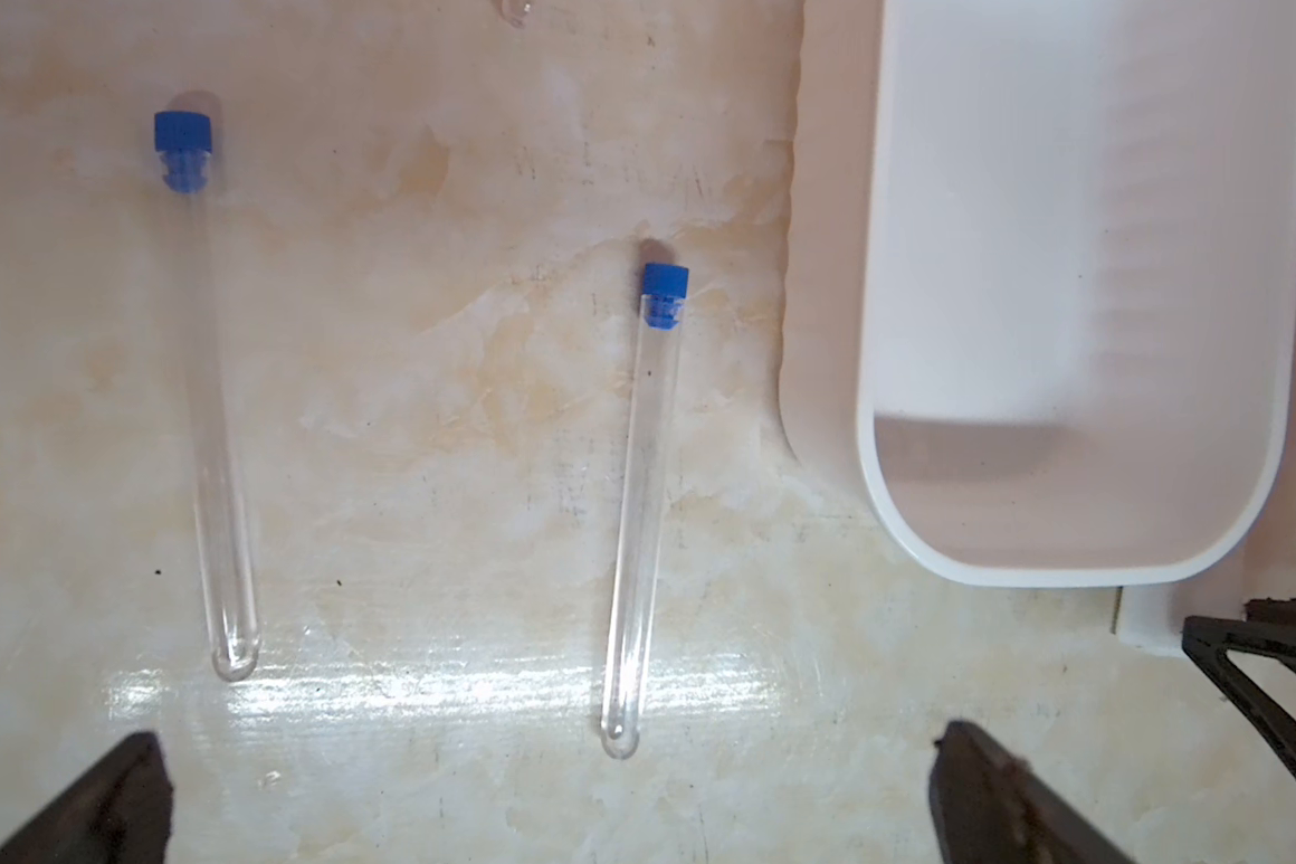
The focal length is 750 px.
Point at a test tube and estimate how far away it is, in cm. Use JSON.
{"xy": [660, 274], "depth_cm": 25.4}
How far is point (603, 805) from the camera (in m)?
0.27
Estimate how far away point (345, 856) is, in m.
0.25
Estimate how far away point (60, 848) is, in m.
0.07
